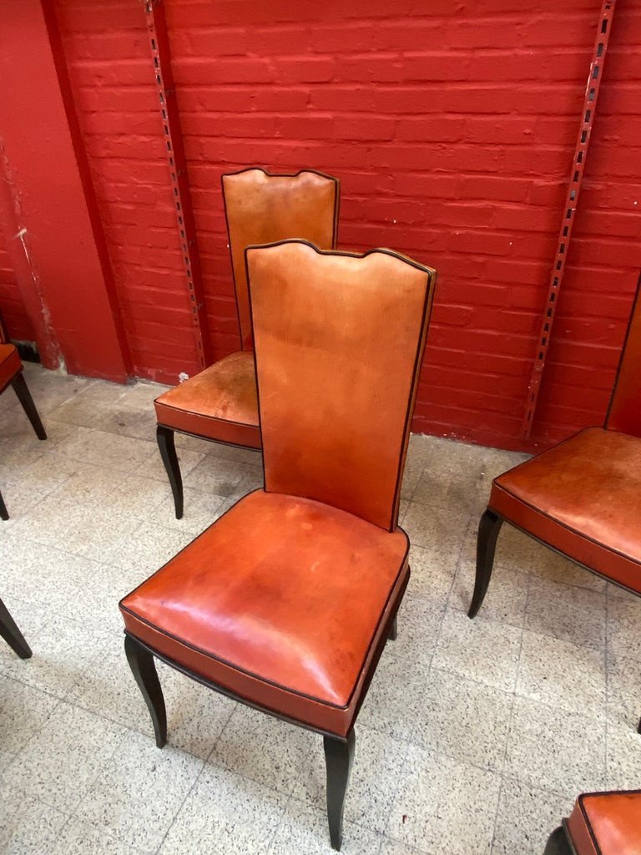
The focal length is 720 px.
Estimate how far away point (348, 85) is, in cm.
183.6
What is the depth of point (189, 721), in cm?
146.9
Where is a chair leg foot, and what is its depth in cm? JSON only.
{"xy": [148, 685], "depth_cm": 131.8}
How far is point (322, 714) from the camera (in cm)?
110.1
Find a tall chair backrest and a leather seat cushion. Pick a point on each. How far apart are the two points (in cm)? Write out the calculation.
Tall chair backrest: at (339, 371), depth ≈ 127.7 cm
Leather seat cushion: at (277, 605), depth ≈ 119.7 cm
Gap across the image ≈ 40.7 cm
Depth gap = 127.7 − 119.7 = 8.0 cm
Straight-line distance = √(gap across the image² + depth gap²) = √(40.7² + 8.0²) = 41.5 cm
